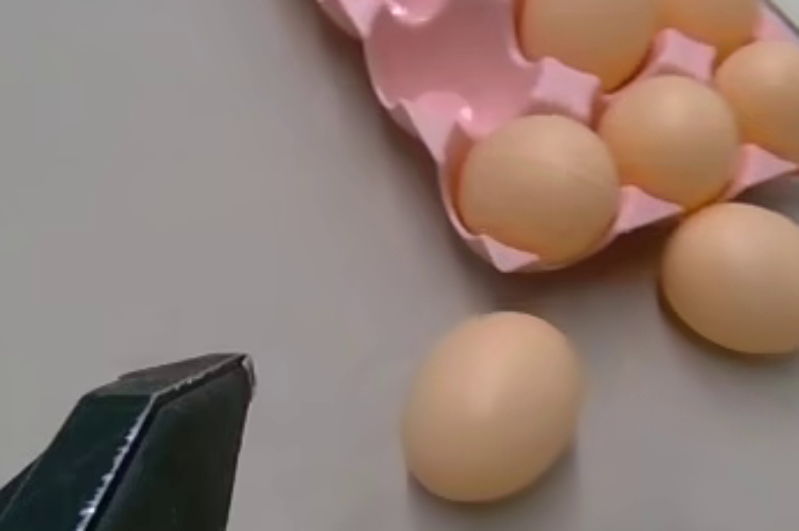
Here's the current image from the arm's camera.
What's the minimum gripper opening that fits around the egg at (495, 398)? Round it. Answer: 5 cm
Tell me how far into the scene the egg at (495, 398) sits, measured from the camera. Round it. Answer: 20 cm
